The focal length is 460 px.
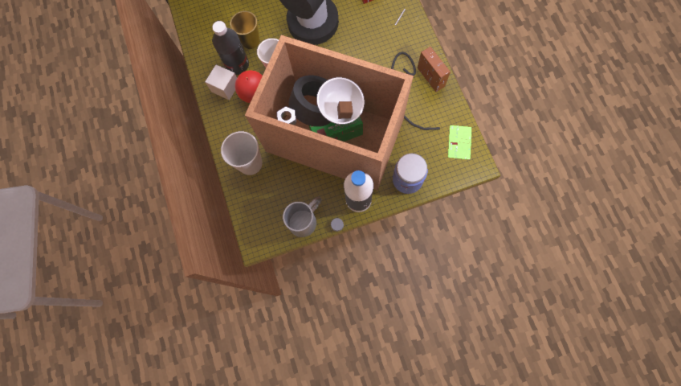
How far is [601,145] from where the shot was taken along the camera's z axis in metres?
2.066

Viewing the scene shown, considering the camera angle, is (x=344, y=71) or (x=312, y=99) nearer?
(x=344, y=71)

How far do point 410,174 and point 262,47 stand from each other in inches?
19.64

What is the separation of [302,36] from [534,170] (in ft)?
4.355

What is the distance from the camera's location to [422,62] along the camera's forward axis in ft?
3.783

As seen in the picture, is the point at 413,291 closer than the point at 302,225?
No

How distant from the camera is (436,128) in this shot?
114.8 cm

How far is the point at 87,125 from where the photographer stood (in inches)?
86.36

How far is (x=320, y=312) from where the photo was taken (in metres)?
1.928

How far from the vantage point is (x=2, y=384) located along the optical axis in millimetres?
1905

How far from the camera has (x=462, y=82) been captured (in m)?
2.173

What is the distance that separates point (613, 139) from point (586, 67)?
0.371 metres

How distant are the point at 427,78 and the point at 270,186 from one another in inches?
19.26

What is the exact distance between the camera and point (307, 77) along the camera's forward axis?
1.052 metres

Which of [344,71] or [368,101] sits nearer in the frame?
[344,71]

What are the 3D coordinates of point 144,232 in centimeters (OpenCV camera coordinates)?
(-87.9, 17.9, 204.7)

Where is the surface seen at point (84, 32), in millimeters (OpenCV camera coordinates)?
(-1307, -819, 2328)
